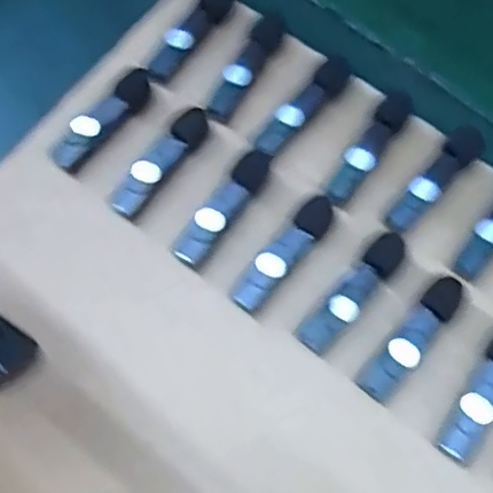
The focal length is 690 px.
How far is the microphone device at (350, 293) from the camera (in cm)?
31.5
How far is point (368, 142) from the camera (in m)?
0.336
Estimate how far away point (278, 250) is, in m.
0.319
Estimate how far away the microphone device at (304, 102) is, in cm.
34.5
